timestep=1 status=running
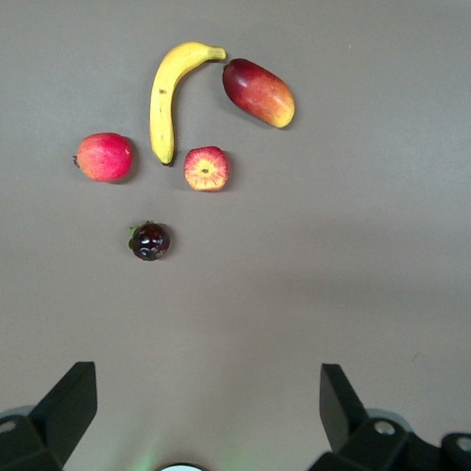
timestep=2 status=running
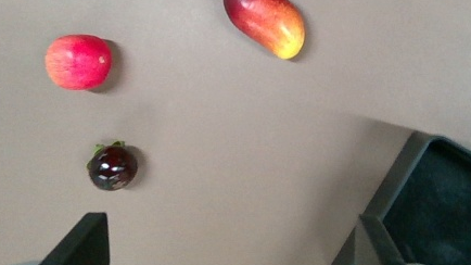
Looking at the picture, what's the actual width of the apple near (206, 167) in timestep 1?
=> roughly 6.6 centimetres
